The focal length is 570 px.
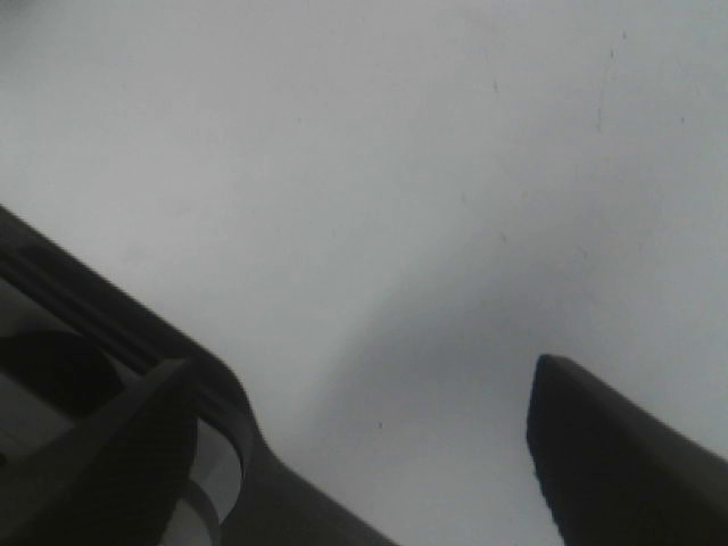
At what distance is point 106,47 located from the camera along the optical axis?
0.300 meters

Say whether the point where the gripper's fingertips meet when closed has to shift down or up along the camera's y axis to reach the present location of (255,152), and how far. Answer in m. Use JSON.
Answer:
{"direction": "up", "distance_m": 0.083}

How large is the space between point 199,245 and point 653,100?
10.13 inches

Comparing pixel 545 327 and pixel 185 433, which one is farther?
pixel 545 327

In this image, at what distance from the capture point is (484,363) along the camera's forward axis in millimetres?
300

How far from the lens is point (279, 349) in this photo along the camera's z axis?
296mm

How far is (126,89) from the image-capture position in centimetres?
29.9

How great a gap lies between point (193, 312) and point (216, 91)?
0.116m

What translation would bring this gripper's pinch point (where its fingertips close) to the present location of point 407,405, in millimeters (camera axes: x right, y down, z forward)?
(23, 50, 177)

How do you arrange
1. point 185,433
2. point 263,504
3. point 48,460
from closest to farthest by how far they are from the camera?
point 48,460 < point 185,433 < point 263,504

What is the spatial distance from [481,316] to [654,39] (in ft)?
0.596

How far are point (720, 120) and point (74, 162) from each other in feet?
1.137

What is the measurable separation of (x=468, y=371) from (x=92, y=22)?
0.882 feet

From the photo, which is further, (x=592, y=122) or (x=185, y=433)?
(x=592, y=122)

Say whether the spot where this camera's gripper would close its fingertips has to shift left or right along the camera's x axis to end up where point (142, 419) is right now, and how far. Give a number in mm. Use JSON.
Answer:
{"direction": "left", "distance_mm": 36}

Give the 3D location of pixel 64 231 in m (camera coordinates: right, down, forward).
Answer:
(-0.152, -0.010, 0.291)

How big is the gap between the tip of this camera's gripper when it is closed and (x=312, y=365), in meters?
0.180

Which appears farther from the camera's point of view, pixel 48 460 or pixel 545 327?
pixel 545 327

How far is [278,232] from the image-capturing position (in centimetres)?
29.8

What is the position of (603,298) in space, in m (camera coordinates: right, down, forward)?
(0.128, 0.026, 0.306)

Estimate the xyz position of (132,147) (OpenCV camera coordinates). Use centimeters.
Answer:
(-12.0, -5.4, 29.7)

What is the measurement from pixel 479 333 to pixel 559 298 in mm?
47

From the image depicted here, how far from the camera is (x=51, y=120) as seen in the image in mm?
294

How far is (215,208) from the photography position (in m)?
0.297

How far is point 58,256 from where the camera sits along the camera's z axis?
0.290 metres

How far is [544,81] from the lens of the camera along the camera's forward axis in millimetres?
312

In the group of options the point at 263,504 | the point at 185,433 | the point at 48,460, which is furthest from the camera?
the point at 263,504
